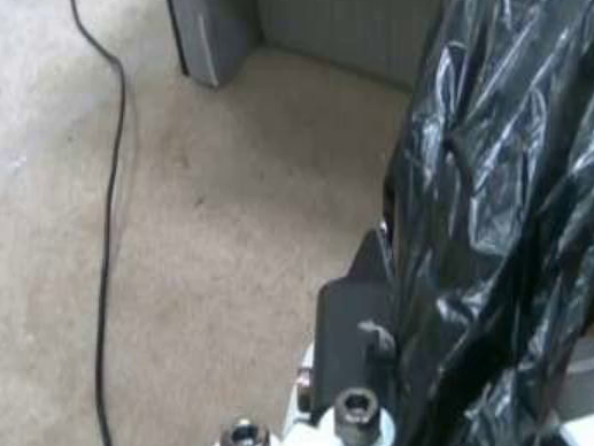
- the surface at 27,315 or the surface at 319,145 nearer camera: the surface at 27,315
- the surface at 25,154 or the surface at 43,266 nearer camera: the surface at 43,266
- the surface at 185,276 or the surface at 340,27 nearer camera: the surface at 185,276
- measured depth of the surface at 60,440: 0.522 m
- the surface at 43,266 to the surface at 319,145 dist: 0.346 m
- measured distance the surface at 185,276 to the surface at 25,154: 0.308 m
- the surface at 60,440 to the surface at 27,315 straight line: 0.137 m
